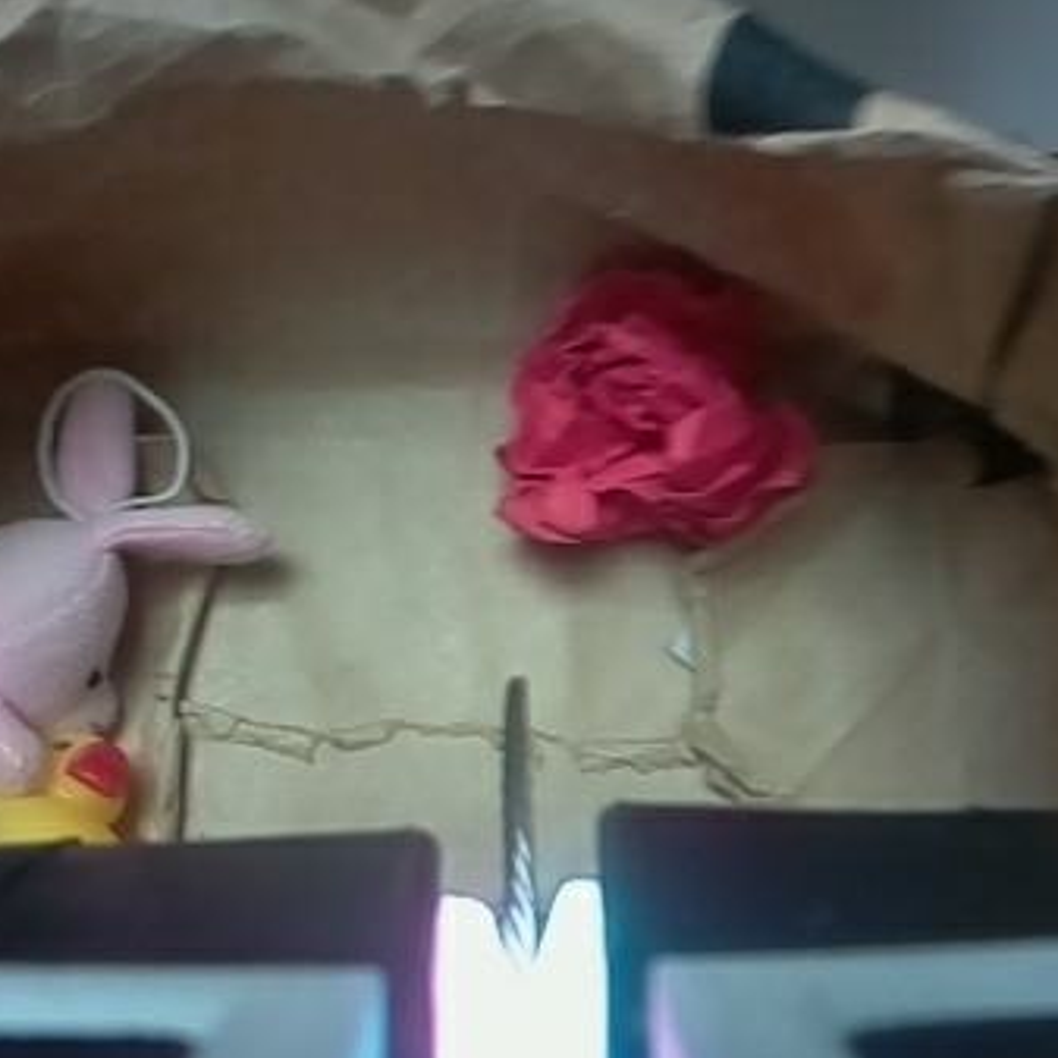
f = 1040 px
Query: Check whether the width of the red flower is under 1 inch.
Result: No
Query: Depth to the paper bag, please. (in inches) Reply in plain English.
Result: Maybe 5.5 inches.
